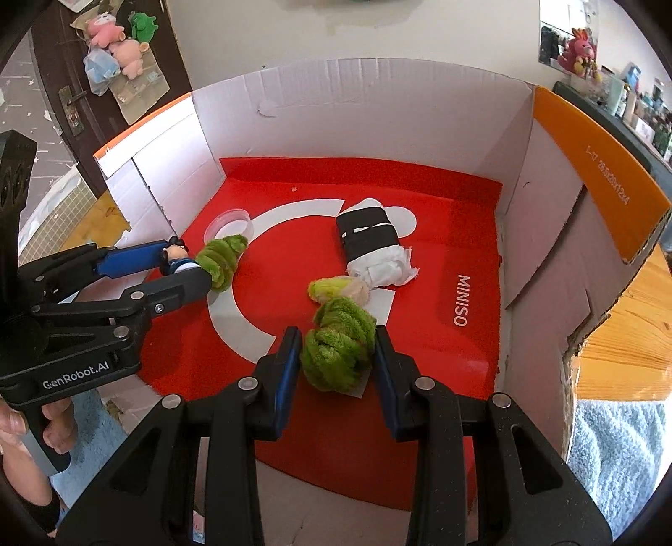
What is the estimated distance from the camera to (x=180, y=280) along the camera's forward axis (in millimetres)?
122

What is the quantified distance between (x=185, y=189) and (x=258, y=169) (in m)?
0.072

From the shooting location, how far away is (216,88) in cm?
16.3

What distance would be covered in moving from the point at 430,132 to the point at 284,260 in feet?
0.433

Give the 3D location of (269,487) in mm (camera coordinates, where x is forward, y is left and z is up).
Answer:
(84, 29, -98)

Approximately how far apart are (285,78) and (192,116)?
100mm

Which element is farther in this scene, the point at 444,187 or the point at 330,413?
the point at 444,187

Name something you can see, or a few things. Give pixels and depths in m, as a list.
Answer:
- red MINISO liner [462, 300]: 0.133 m
- black-and-white wrapped roll [372, 247]: 0.143 m

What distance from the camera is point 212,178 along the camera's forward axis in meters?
0.229

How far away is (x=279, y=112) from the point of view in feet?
0.569

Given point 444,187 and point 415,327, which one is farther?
point 444,187

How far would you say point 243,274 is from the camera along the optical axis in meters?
0.167

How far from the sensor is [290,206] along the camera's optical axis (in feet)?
0.667

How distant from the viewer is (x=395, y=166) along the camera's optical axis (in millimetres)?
180

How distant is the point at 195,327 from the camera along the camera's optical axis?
145 millimetres

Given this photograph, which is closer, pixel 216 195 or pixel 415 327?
pixel 415 327

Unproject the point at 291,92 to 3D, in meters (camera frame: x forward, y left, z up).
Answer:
(0.158, 0.031, 0.131)

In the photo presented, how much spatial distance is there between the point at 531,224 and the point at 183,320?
0.727 feet
